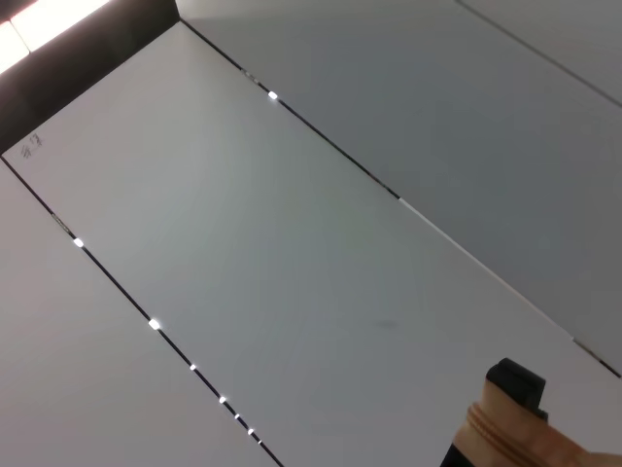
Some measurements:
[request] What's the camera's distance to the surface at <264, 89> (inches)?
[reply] 40.0
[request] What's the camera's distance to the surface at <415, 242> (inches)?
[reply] 35.2
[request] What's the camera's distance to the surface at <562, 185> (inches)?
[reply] 25.5
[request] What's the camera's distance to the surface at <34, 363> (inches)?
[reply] 33.5
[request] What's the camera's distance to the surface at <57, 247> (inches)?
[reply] 36.3
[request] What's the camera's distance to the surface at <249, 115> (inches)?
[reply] 39.4
